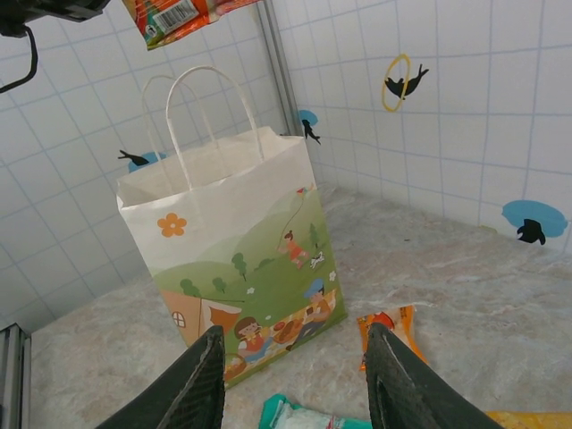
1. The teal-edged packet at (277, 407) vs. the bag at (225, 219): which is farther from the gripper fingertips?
the teal-edged packet
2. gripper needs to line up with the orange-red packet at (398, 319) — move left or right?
right
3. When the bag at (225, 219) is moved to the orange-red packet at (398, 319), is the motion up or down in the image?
down
